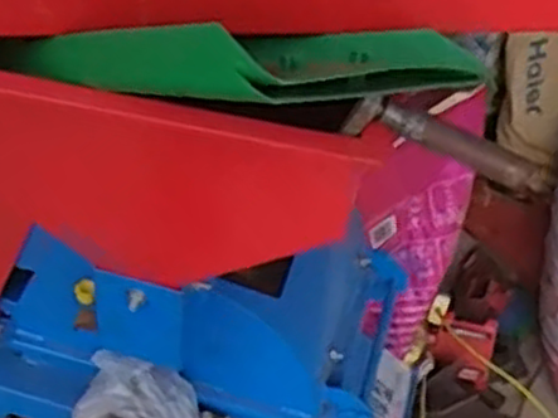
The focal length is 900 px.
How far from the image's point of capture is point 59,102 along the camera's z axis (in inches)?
23.23

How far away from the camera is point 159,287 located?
757 mm

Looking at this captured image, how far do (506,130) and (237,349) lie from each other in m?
0.910

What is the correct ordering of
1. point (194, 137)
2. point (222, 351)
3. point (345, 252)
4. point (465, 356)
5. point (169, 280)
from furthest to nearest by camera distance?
point (465, 356)
point (345, 252)
point (222, 351)
point (169, 280)
point (194, 137)

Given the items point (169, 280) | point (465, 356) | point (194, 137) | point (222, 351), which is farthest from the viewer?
point (465, 356)

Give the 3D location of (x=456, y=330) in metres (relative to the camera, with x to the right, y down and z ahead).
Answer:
(0.320, 0.222, 1.680)

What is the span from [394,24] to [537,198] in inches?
45.41

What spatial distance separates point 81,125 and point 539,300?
1280mm

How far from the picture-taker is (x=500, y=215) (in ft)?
5.874

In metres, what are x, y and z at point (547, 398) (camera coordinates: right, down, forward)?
(0.480, 0.343, 1.675)

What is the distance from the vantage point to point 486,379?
1687 millimetres

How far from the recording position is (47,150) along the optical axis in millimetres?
661

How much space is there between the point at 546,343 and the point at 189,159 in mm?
1214

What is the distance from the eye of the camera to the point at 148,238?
74.0 centimetres

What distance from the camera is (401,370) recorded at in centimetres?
119.5

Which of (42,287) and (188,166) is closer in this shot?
(188,166)

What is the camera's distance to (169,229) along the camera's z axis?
28.22 inches

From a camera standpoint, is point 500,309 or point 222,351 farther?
point 500,309

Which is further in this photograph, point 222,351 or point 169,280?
point 222,351

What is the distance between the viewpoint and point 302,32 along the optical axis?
24.99 inches

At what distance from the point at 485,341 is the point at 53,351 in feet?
3.107

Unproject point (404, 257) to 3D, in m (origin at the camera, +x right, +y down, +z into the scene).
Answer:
(0.187, 0.074, 1.388)

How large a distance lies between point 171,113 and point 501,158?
20.5cm
